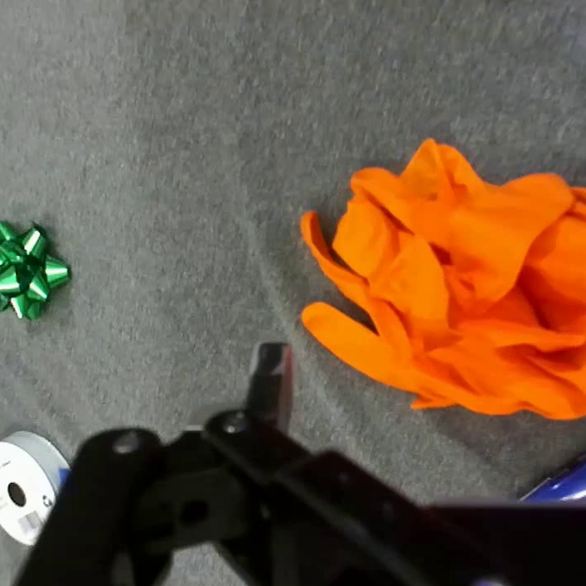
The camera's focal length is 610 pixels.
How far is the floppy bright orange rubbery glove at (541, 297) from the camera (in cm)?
24.4
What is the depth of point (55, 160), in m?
0.388
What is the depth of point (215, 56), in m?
0.320
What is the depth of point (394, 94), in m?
0.282
